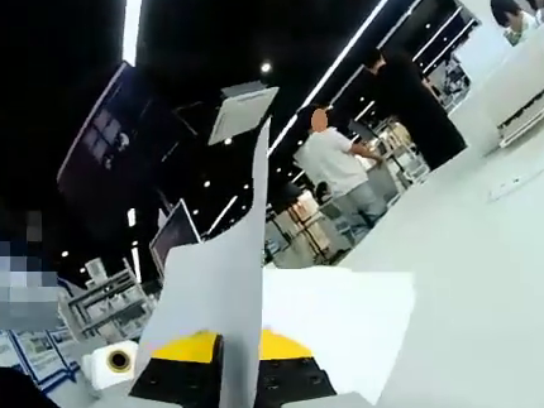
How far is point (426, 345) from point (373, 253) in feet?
1.318

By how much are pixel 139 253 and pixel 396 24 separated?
6801 millimetres

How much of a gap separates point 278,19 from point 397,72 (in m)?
1.819

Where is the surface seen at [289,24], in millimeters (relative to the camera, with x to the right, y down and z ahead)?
(303, -2261, 2819)

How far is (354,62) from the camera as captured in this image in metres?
4.475

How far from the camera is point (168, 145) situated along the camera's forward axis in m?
0.695

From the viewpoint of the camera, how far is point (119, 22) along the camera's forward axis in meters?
1.593

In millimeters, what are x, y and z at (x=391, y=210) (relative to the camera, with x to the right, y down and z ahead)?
(429, 19, 885)

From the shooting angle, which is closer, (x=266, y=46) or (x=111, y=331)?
(x=266, y=46)

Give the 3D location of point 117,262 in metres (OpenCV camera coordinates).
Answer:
(-3.192, 1.217, 4.781)

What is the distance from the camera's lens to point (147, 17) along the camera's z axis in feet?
5.631

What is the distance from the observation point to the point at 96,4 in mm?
1300

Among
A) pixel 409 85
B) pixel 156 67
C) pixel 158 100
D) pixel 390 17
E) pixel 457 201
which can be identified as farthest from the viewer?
pixel 390 17

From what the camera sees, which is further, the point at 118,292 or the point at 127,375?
the point at 118,292

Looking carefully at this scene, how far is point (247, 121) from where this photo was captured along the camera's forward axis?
366.1 centimetres

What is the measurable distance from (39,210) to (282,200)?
4131mm

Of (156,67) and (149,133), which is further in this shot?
(156,67)

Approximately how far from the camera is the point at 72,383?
1.846 meters

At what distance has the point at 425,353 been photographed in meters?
0.179

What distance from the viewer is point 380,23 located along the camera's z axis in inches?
143.96

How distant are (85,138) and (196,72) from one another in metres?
2.375

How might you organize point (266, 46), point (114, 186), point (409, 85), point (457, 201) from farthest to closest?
1. point (266, 46)
2. point (409, 85)
3. point (114, 186)
4. point (457, 201)

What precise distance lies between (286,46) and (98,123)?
321.3cm
